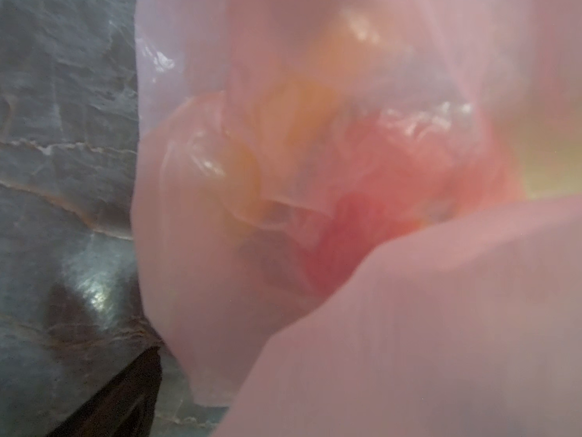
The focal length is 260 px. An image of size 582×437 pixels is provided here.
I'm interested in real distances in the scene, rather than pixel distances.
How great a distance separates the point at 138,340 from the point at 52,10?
0.118m

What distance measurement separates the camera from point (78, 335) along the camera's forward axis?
0.101 m

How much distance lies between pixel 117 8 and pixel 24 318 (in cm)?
11.1

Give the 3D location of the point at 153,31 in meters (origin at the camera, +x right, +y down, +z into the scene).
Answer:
(-0.053, -0.068, 0.100)

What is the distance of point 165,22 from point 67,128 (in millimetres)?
52

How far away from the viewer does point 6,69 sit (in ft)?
0.294

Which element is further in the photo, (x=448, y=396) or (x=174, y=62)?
(x=174, y=62)

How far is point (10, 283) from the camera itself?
9.3cm

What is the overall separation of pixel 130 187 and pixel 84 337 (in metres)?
0.055

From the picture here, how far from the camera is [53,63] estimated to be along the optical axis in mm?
93

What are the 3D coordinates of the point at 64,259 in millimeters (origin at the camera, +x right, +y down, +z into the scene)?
(-83, 14, 98)

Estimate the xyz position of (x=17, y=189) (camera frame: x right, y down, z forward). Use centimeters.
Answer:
(-9.6, -1.0, 9.2)

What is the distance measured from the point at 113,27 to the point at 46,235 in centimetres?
7.6

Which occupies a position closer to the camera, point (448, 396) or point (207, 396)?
point (448, 396)

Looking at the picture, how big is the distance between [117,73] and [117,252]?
64 millimetres

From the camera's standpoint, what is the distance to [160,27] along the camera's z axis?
100 mm

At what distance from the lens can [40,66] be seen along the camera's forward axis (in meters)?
0.092

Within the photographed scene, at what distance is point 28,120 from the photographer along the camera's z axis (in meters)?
0.092

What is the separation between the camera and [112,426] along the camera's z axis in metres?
0.072

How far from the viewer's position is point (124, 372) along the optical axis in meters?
0.082
